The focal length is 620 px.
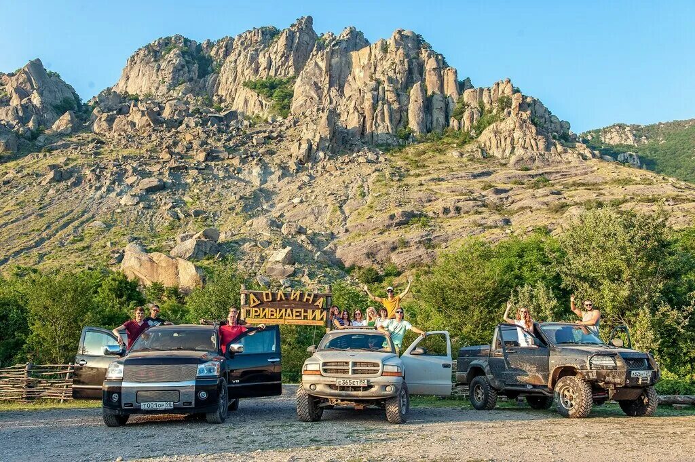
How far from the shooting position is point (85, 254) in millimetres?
70375

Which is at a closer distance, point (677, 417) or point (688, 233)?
point (677, 417)

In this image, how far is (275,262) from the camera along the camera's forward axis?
67125mm

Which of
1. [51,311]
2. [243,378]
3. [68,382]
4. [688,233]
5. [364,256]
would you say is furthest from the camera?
[364,256]

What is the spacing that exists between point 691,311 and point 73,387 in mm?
24656

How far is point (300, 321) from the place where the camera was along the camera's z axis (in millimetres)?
19516

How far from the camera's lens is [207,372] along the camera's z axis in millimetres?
11195

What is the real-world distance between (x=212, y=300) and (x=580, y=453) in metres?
34.8

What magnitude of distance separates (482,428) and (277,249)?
61.2 m

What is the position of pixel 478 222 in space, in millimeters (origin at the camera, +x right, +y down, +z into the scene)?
(16556, -1112, 78312)

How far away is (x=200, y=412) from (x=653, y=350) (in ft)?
65.3

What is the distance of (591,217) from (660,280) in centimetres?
414

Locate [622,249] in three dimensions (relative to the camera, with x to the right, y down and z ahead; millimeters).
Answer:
(11768, 813, 26562)

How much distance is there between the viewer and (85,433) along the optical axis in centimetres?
1079

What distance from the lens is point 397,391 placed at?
11.3 meters

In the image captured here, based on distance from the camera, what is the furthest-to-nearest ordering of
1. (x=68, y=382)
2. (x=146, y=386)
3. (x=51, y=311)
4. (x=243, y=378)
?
(x=51, y=311) > (x=68, y=382) > (x=243, y=378) > (x=146, y=386)

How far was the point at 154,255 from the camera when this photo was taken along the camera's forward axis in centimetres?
6438

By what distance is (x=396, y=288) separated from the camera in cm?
6438

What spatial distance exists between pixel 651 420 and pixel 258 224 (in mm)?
68638

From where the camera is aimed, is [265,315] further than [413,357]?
Yes

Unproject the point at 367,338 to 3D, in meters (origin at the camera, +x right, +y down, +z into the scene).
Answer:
(0.41, 2.19, 12.66)

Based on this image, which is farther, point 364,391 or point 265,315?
point 265,315

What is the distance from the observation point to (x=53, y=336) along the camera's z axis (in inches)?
1100
